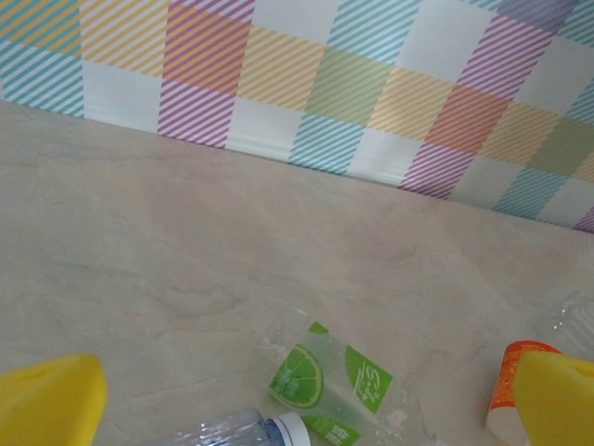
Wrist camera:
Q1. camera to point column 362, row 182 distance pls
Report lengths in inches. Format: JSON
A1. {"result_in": 23.1}

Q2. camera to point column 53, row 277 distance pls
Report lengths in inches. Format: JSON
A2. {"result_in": 13.6}

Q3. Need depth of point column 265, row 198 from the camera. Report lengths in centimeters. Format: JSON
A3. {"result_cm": 50.0}

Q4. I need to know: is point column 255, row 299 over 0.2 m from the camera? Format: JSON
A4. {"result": true}

